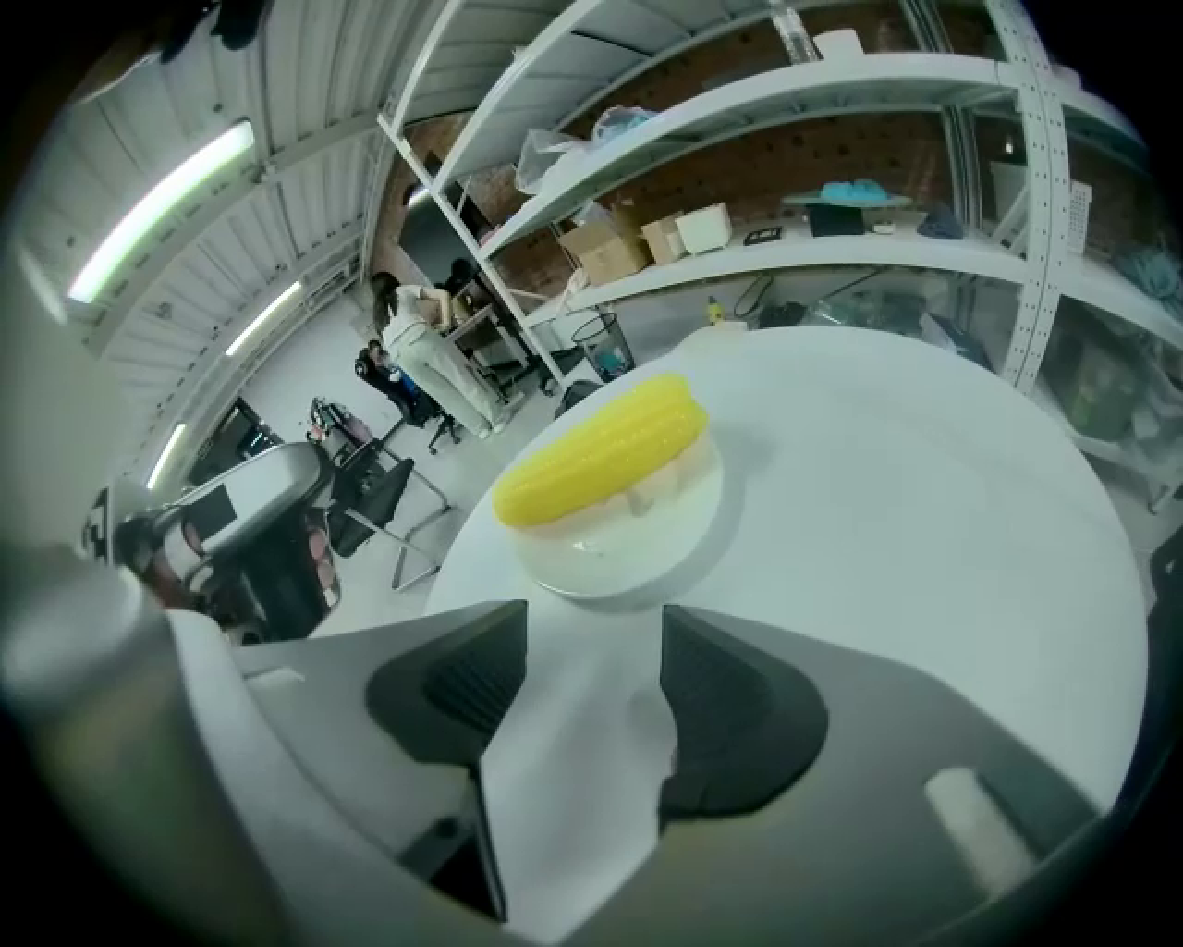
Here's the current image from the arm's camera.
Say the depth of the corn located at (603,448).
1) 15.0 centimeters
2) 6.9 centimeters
1
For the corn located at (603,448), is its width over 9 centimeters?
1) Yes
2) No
2
